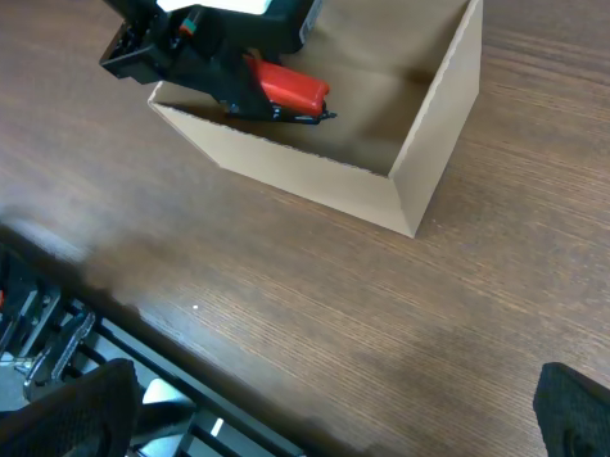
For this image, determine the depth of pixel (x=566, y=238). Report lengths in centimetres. approx. 26.9 cm
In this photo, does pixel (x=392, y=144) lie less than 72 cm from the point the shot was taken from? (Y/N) Y
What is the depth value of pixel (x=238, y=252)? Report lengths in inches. approx. 14.2 in
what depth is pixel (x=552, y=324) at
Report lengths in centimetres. approx. 25.7 cm
